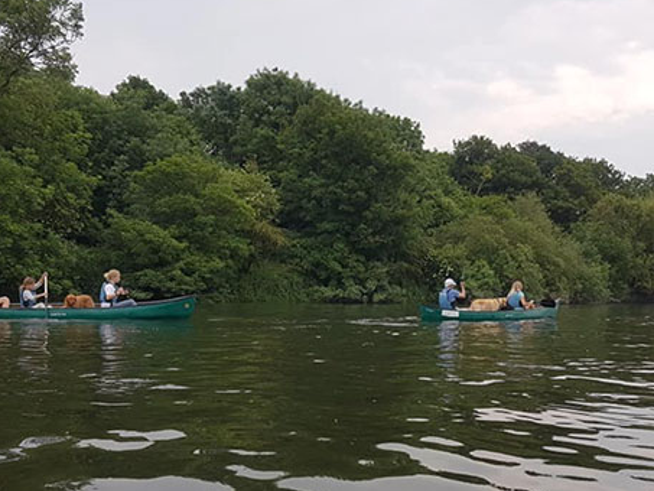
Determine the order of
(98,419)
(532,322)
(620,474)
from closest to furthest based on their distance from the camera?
(620,474)
(98,419)
(532,322)

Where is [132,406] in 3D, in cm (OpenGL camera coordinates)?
(-201, -166, -732)

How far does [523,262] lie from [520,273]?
839 mm

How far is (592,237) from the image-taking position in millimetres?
53697

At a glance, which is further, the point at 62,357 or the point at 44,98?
the point at 44,98

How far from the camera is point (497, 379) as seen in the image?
997 centimetres

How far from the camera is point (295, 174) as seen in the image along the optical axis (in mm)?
46802

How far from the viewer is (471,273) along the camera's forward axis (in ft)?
143

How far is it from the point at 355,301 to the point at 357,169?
29.0 feet

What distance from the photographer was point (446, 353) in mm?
13356

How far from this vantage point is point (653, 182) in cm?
7668

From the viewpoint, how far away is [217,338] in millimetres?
15605

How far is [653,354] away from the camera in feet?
45.6

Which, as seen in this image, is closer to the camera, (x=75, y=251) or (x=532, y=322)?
(x=532, y=322)

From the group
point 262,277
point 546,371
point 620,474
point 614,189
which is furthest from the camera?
point 614,189

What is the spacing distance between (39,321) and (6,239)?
11274 millimetres

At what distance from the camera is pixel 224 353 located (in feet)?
41.7

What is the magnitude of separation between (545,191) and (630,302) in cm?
1705

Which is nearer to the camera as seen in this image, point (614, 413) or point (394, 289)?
point (614, 413)

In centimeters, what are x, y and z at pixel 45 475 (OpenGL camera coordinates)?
(-187, -153, -473)

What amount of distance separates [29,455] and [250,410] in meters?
2.44

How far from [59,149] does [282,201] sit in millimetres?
15925

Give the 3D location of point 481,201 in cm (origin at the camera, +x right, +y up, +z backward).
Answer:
(1226, 350, -5663)
